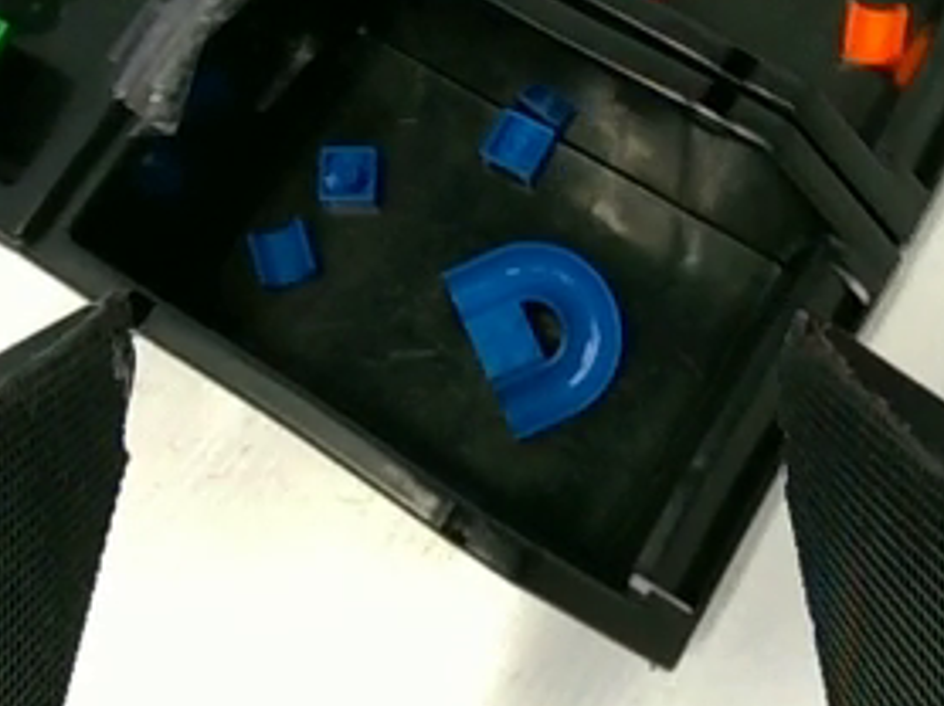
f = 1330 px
(1) Let's figure out how wide the blue lego seen at (x=494, y=286) is. [meters] Leave out the unit.
Solution: 0.039
